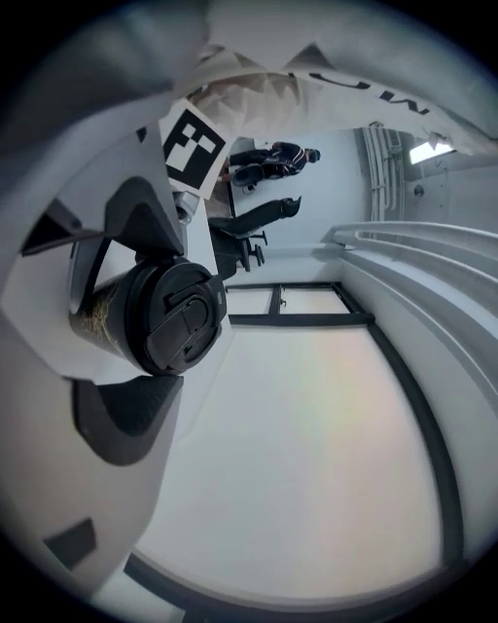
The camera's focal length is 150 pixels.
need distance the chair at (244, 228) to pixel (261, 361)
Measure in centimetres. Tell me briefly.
Straight-line distance, the chair at (244, 228) to pixel (261, 361): 125.4 cm.
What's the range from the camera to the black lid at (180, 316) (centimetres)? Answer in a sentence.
Seen from the camera, the black lid at (180, 316) lies at a depth of 9.5 cm.
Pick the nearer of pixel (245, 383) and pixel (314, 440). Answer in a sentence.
Weighing pixel (245, 383) against pixel (314, 440) for camera distance, the nearer is pixel (314, 440).
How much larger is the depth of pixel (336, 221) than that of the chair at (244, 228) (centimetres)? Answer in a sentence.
Pixel (336, 221) is more remote from the camera than the chair at (244, 228) by 101.1 cm.
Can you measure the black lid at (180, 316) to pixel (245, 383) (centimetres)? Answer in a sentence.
A string stretched from the black lid at (180, 316) to pixel (245, 383) would measure 87.1 cm.
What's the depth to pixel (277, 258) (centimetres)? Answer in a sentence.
In this image, the depth of pixel (277, 258) is roughly 259.2 cm.
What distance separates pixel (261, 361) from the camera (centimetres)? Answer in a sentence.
The estimated depth of pixel (261, 361) from the camera is 101.0 cm.
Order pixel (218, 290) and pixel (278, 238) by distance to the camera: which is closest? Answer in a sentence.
Between pixel (218, 290) and pixel (278, 238), the one closer to the camera is pixel (218, 290).
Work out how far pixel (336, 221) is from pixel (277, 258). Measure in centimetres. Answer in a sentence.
The Euclidean distance from pixel (336, 221) to pixel (277, 258) measures 145.6 cm.
